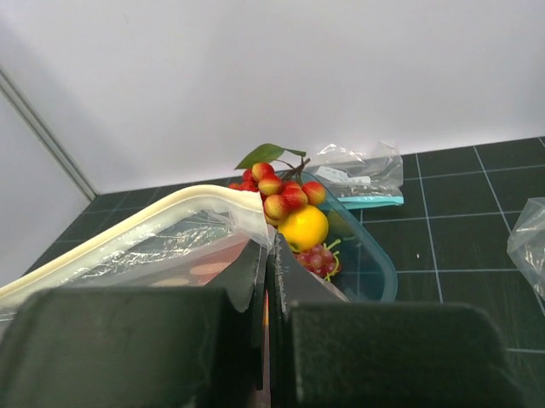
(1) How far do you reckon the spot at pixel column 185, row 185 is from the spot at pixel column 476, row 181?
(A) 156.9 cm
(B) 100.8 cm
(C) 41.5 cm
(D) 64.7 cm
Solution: (D) 64.7 cm
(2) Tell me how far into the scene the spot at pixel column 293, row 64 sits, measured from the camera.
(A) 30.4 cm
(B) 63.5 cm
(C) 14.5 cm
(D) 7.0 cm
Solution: (B) 63.5 cm
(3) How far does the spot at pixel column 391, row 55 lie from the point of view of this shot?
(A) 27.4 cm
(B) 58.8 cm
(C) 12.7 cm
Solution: (B) 58.8 cm
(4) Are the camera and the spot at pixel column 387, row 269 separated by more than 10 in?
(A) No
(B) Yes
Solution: (B) Yes
